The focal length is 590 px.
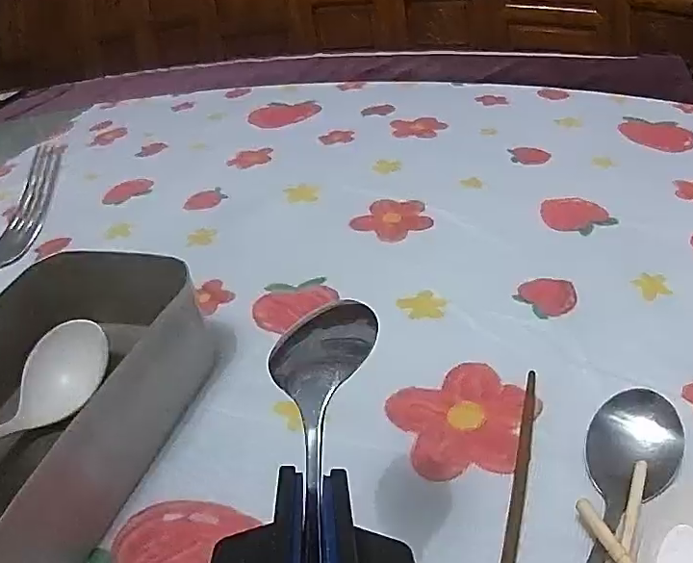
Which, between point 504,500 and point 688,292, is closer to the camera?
point 504,500

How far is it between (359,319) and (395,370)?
135 mm

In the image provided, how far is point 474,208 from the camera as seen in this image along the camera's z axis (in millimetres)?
406

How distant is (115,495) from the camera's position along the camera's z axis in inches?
9.06

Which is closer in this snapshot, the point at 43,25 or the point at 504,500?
the point at 504,500

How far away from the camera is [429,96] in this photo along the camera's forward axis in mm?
610

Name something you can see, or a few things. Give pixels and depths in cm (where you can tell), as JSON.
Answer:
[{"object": "white spoon", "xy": [51, 387], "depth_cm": 28.1}, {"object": "clear plastic spoon", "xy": [686, 546]}, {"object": "tabletop", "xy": [508, 233], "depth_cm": 37.4}, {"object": "steel spoon", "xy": [320, 358], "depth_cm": 14.7}]

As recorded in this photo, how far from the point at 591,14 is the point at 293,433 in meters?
1.15

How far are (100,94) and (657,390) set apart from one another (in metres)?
1.46

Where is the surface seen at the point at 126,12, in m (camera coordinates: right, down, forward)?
(-0.608, -0.784, 1.487)

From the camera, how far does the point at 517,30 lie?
1.14 metres

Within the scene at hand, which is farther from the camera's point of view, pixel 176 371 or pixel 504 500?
pixel 176 371

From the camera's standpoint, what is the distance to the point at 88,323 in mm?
296

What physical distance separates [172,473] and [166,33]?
1.50 m

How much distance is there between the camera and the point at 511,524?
0.21m

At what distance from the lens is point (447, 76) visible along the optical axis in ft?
3.39

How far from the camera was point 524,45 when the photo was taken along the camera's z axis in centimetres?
114.4

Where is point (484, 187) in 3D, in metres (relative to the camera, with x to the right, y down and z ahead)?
(0.102, -0.071, 0.428)
